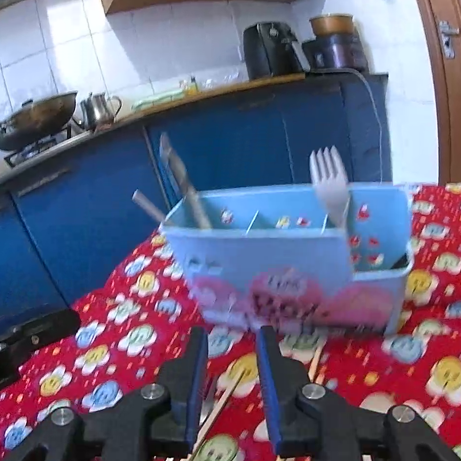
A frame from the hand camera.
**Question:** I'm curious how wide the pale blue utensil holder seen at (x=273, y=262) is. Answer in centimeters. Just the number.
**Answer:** 12.4

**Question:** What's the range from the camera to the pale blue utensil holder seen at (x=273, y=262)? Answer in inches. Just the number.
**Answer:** 8.1

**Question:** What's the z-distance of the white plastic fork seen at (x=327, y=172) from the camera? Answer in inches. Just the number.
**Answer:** 8.5

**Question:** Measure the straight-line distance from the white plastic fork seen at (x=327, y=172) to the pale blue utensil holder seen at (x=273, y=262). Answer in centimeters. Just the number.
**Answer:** 8.3

